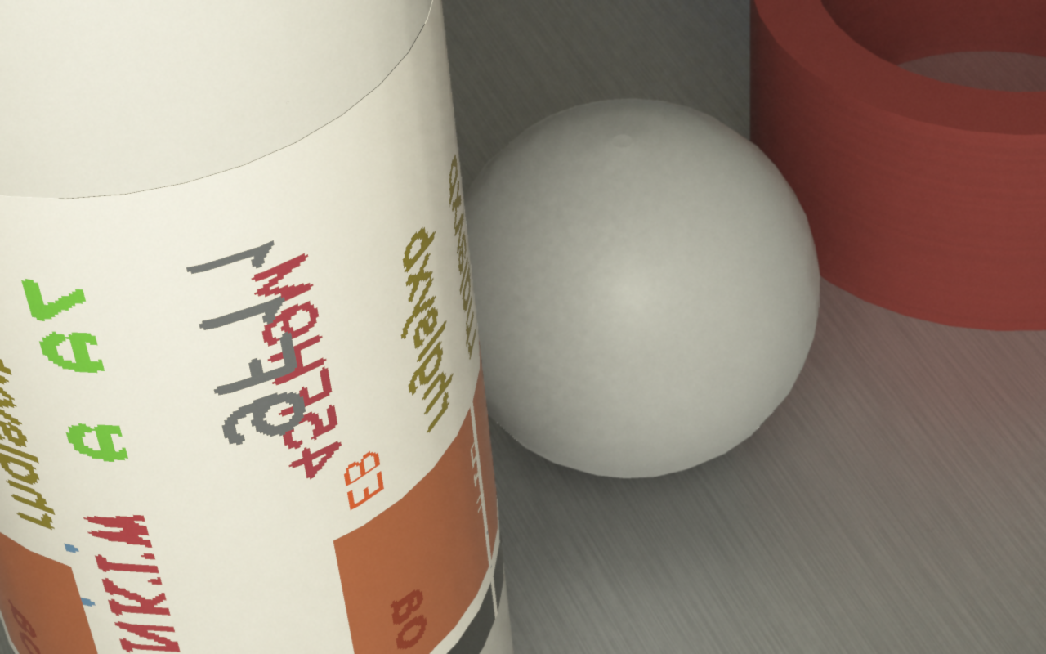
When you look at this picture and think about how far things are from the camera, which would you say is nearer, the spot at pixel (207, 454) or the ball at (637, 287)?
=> The nearer one is the spot at pixel (207, 454).
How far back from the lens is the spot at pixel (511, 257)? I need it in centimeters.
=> That's 38.4 centimetres.
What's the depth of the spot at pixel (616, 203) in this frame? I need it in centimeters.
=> Maybe 37.9 centimetres.
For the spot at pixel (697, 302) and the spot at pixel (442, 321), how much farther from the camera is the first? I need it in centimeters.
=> Estimated 7.9 centimetres.
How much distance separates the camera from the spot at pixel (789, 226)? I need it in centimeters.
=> 39.2 centimetres, roughly.
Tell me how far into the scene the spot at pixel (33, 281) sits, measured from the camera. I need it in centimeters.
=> Somewhere near 26.4 centimetres.
